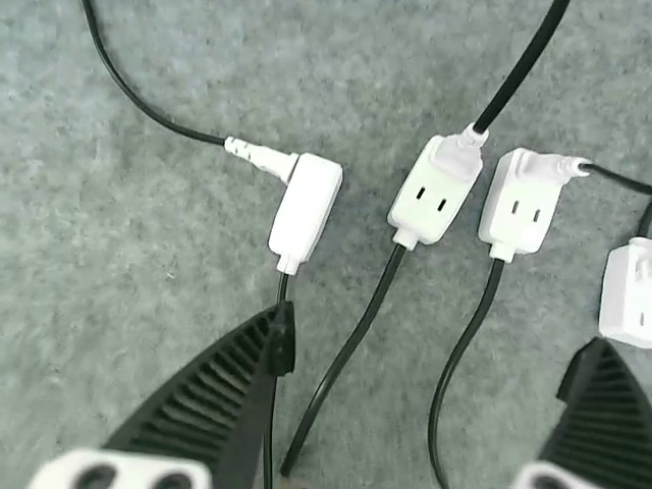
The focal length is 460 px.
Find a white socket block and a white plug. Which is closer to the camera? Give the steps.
White socket block: pixel (316, 180), depth ≈ 20.7 cm
White plug: pixel (528, 182), depth ≈ 23.3 cm
Compare the depths: 20.7 < 23.3
Answer: white socket block
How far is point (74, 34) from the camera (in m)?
0.238
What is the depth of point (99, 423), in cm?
22.4
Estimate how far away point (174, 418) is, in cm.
8.4
